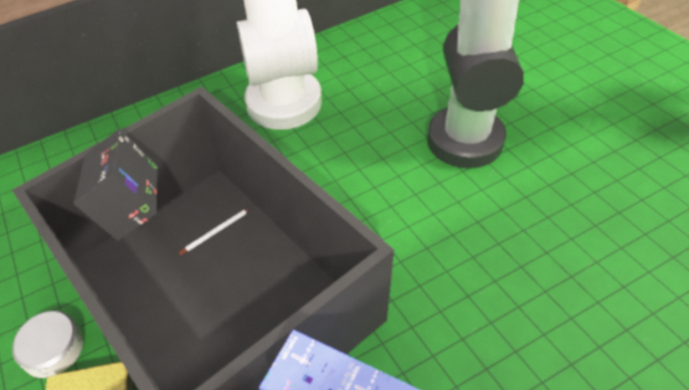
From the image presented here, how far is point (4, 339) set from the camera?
0.732 m

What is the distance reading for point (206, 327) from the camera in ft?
2.435

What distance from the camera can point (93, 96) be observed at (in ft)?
3.265

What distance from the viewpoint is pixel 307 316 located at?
0.569m

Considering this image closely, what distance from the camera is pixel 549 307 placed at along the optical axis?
0.766 metres

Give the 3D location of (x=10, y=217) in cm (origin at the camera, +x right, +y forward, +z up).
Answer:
(-55.8, 87.2, -3.8)

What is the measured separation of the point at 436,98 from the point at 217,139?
0.423m

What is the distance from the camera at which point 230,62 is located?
1.115 metres

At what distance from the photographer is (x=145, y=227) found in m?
0.853

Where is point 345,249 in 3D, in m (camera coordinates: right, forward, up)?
(0.000, 0.695, -0.068)

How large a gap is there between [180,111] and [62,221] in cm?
23.3

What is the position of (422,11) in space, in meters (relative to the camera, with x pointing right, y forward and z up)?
(0.166, 1.229, 0.397)

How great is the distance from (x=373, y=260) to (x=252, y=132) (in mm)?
260

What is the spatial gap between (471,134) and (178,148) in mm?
462

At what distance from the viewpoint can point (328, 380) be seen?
18.55 inches

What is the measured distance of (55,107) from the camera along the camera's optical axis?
38.07 inches
